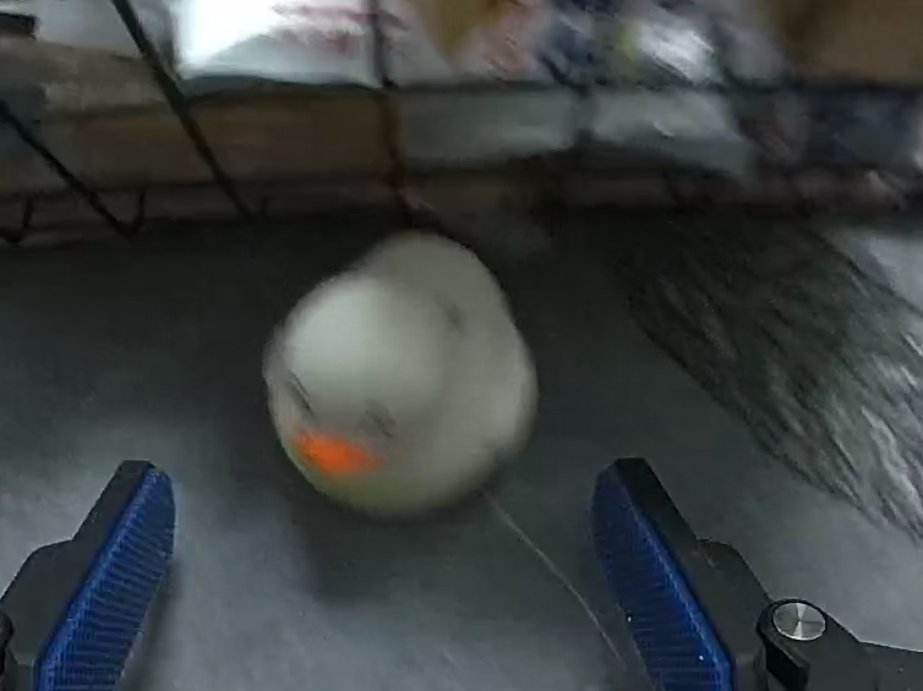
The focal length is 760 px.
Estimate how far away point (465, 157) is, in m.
0.125
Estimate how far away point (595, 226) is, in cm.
16.7
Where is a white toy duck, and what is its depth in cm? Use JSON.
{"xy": [403, 376], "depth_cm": 10.7}
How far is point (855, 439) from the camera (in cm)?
12.8
